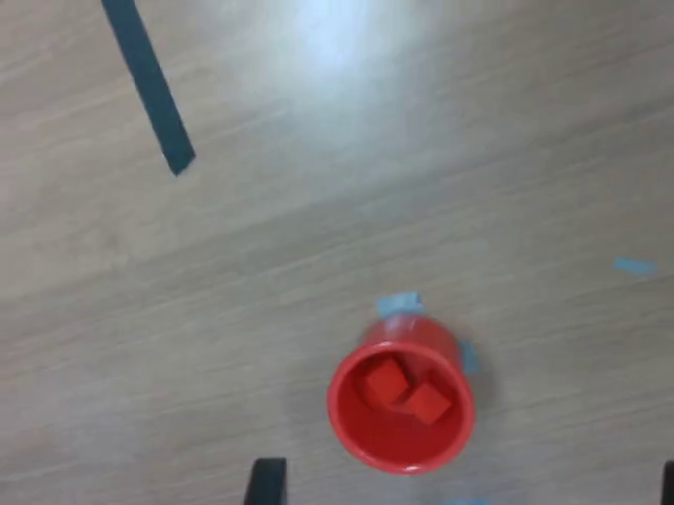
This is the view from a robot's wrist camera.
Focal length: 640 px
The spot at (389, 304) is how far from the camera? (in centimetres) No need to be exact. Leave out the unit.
48
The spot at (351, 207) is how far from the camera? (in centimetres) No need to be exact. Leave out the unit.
46
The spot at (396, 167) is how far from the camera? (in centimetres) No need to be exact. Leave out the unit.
45
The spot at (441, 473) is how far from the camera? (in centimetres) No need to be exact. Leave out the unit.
51
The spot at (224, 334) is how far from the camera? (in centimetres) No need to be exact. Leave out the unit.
51
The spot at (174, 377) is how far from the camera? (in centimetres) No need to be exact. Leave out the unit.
53
